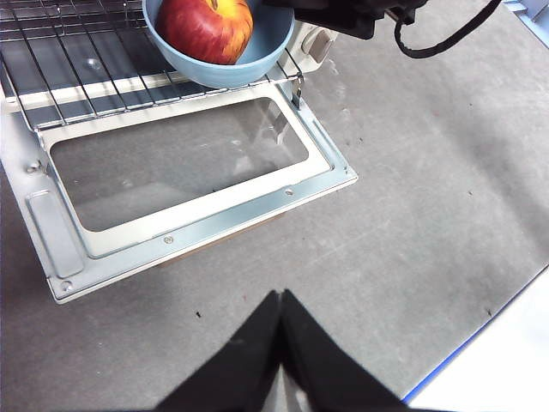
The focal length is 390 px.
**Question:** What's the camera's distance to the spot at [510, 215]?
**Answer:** Its depth is about 54.1 centimeters.

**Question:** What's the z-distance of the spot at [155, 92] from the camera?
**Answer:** The spot at [155, 92] sits about 37.3 centimeters away.

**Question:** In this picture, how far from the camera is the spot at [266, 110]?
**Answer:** Roughly 48.0 centimeters.

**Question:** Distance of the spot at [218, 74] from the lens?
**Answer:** Its depth is about 30.2 centimeters.

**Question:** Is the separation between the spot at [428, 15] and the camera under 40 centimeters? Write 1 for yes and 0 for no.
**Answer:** 0

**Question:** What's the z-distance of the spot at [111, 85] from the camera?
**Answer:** The camera is 35.2 centimeters from the spot at [111, 85].

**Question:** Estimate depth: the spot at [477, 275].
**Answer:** It's about 46.5 centimeters away.

